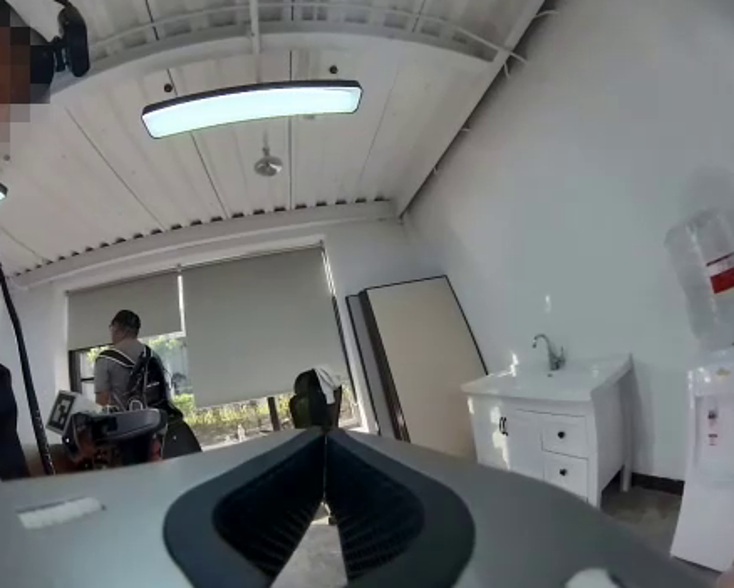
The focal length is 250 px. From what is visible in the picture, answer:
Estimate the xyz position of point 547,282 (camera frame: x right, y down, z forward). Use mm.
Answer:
(1252, -88, 1609)

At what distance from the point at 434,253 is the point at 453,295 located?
530 millimetres

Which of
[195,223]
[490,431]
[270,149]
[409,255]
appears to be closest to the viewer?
[490,431]

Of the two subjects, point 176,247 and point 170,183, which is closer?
point 170,183

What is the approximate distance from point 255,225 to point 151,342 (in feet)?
6.04

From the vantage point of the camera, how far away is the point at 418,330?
234.2 cm

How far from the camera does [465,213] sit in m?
2.26

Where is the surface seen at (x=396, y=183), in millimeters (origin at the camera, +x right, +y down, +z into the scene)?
(361, -1289, 2852)

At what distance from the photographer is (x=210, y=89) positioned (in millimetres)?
1159

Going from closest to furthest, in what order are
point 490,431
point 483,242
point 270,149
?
point 490,431, point 270,149, point 483,242

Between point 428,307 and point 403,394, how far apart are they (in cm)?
87.9

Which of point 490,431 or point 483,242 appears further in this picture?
point 483,242

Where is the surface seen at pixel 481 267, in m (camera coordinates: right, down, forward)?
(1.021, -0.239, 2.193)

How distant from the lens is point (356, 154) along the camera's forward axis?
2230mm

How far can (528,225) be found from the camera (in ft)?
5.48

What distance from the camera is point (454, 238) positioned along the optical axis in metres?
2.46

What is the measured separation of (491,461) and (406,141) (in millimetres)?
2769

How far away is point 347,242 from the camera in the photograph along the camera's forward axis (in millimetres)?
2973

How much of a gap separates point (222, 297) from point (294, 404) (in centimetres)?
164.7

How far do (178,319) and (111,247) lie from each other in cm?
125.5

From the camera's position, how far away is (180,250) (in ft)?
7.87

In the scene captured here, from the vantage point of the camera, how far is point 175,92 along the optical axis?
1.06 meters

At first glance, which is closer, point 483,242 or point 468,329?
point 483,242
